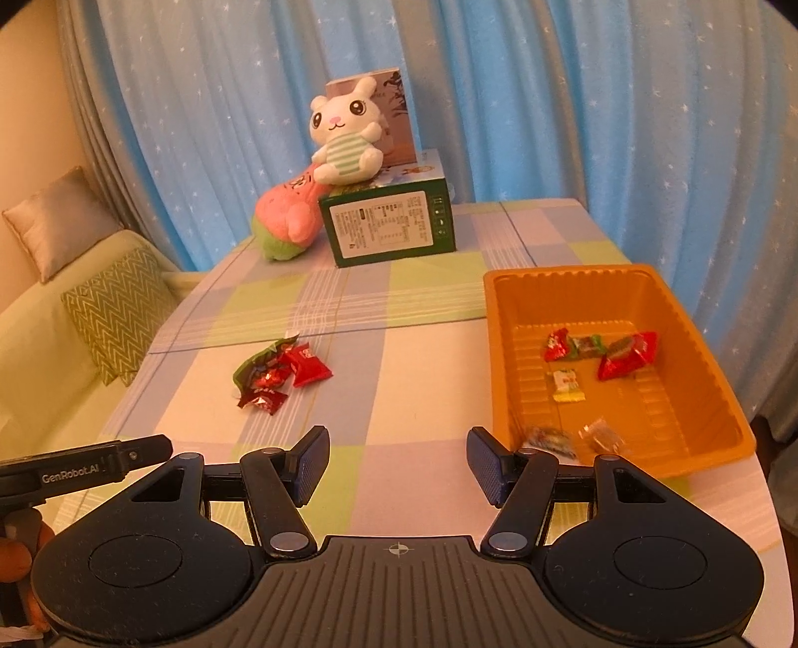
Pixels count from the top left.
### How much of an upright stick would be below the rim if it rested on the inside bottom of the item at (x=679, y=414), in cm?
6.6 cm

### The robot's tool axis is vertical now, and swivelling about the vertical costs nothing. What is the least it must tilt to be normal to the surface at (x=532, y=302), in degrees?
73 degrees

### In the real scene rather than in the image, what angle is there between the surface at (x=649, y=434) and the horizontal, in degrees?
1 degree

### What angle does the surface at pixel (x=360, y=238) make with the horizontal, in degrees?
86 degrees

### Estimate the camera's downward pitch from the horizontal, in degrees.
37 degrees

